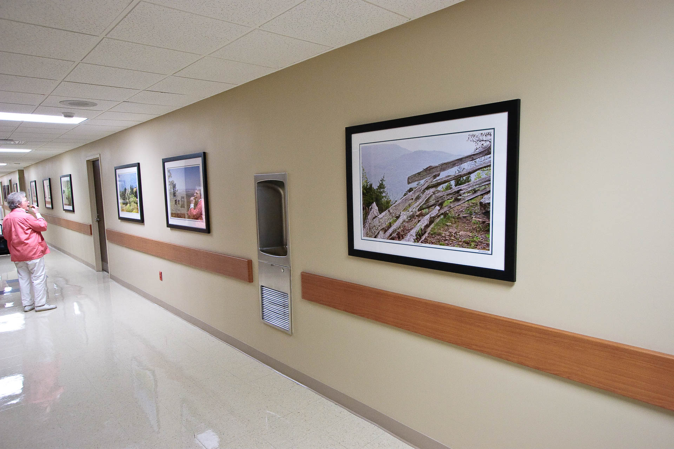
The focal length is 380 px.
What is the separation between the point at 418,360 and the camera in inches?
92.0

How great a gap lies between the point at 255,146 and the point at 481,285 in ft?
7.69

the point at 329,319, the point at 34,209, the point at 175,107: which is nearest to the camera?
the point at 329,319

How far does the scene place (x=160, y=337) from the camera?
432 centimetres

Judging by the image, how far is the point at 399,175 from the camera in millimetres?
2271

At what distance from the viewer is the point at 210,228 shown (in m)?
4.20

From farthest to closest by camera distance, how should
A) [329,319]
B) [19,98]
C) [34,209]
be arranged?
[34,209] > [19,98] > [329,319]

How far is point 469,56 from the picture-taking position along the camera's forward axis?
6.36 feet

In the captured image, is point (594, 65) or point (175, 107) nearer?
point (594, 65)

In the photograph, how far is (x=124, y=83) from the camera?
3.24 meters

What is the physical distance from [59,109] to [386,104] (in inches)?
150

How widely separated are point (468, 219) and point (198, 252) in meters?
3.31

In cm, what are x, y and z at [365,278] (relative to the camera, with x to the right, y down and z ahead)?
(20, 37, 260)

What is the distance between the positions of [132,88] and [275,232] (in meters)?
1.82

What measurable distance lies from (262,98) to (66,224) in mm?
8582

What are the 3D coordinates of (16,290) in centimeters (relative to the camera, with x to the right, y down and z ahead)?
(-565, 117, 666)

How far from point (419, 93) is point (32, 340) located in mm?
5016

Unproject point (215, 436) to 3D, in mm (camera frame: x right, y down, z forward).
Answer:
(-832, 1452, 2586)

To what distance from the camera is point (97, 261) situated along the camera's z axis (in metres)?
7.91

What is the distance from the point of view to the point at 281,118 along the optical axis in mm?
3150

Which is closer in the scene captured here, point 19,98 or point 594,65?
point 594,65

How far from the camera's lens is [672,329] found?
1468 millimetres
